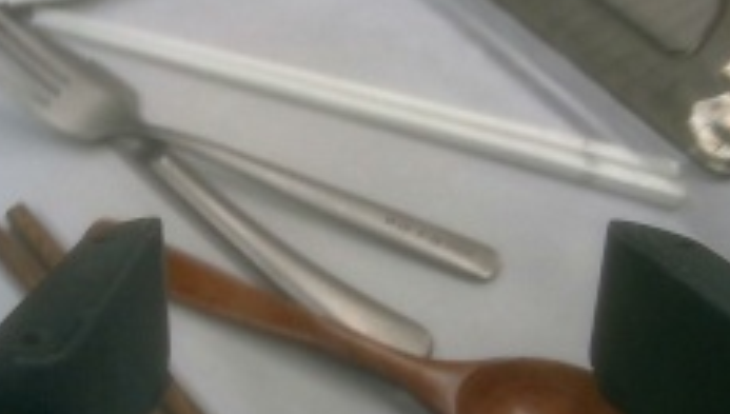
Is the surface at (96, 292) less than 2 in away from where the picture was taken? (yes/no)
No.

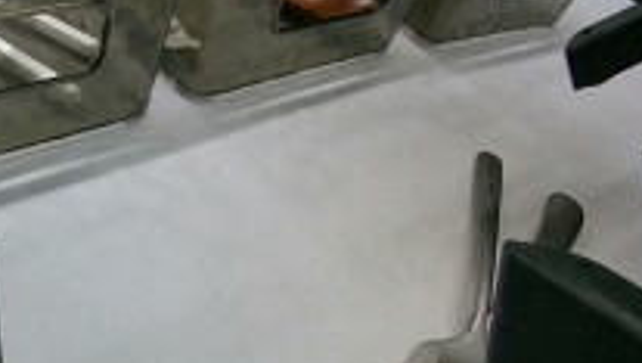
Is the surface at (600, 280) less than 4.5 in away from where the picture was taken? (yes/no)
Yes.

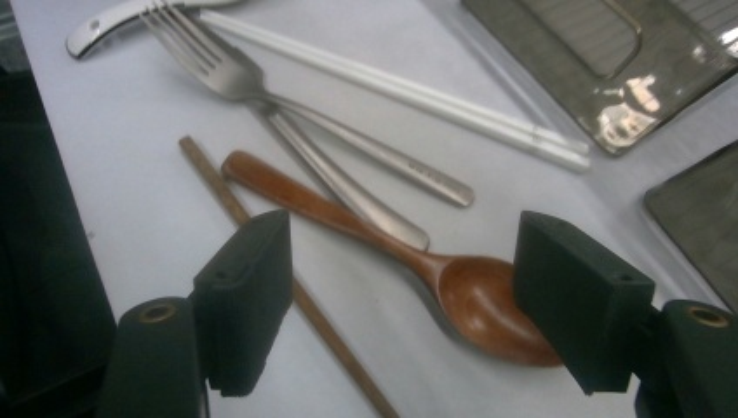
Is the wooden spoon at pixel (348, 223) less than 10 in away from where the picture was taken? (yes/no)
Yes.

